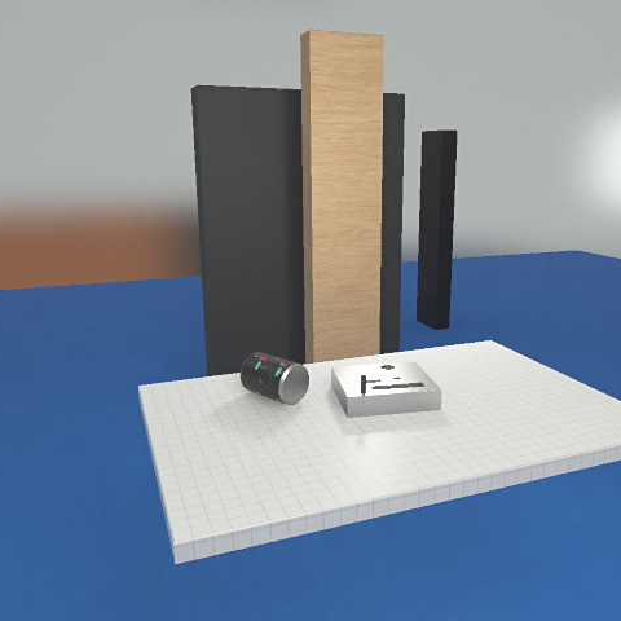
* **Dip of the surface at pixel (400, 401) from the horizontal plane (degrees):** 90
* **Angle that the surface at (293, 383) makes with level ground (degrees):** 90
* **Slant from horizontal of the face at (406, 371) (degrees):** 0
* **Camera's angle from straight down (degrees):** 76
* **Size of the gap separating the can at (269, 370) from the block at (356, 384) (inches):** 1.9
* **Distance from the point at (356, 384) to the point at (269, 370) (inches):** 6.0
